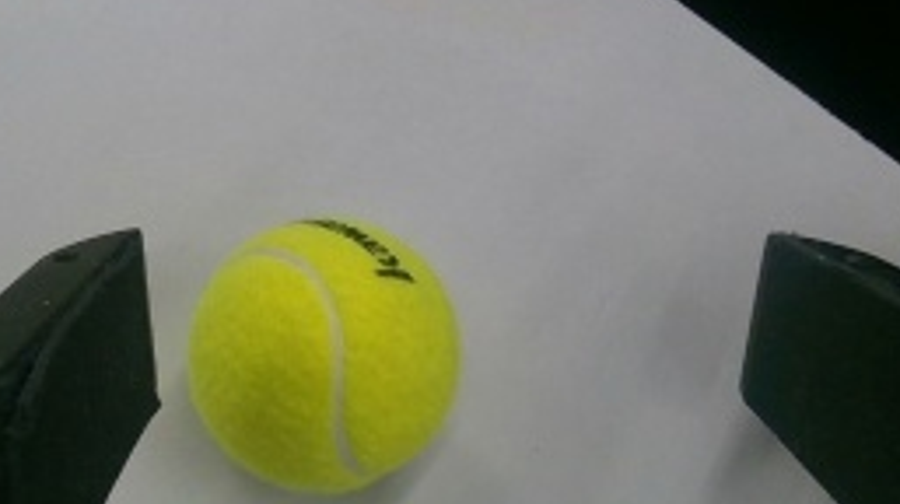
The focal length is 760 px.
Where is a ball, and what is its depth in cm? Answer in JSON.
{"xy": [327, 355], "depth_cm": 15.9}
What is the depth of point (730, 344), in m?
0.284
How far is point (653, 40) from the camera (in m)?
0.369
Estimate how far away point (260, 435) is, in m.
0.165
